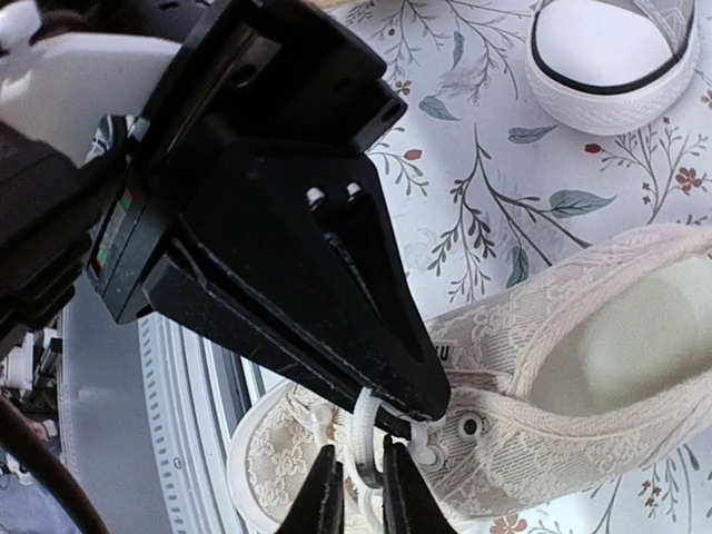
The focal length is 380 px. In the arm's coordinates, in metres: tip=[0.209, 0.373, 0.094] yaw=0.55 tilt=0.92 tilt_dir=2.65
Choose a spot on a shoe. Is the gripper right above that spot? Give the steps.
Shoe: pixel (609, 61)
Going straight down, the gripper lands at: (362, 458)
Offset right in the picture ≈ 0.097 m
Offset up in the picture ≈ 0.134 m
Picture right, in the arm's axes = (cos(yaw), sin(yaw)) = (cos(0.55), sin(0.55)) = (0.853, 0.523)
Picture up, in the arm's axes = (-sin(yaw), cos(yaw)) = (-0.523, 0.853)
Move = offset right × picture right + offset up × picture up = 0.097 × (0.853, 0.523) + 0.134 × (-0.523, 0.853) = (0.013, 0.165) m
Target = tip + move = (0.209, 0.373) + (0.013, 0.165) = (0.222, 0.538) m
Length of the move = √(0.013² + 0.165²) = 0.166 m
Lined up (within 0.02 m)? 0.166 ≥ 0.02, so no
